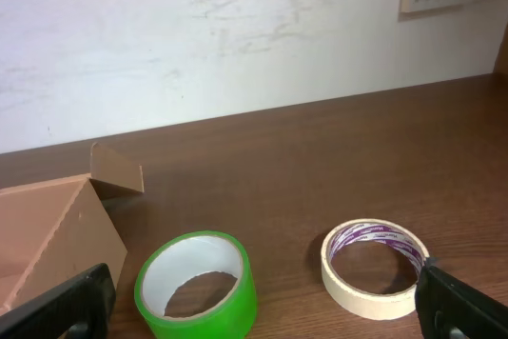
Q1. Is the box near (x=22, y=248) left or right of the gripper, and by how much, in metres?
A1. Left 0.247 m

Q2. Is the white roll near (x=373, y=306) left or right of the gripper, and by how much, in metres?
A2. Right 0.081 m

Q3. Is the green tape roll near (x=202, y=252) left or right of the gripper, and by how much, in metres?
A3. Left 0.058 m

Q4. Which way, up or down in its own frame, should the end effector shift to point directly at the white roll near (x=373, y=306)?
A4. Down

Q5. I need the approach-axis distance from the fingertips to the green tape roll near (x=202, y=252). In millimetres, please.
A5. 150 mm

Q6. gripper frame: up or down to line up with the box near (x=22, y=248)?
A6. Down

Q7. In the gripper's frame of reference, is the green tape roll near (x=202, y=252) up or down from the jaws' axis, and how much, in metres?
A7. Down 0.116 m

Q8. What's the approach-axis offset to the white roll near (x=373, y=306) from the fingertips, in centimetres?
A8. 9.6 cm

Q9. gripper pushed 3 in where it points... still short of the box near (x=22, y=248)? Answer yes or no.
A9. Yes

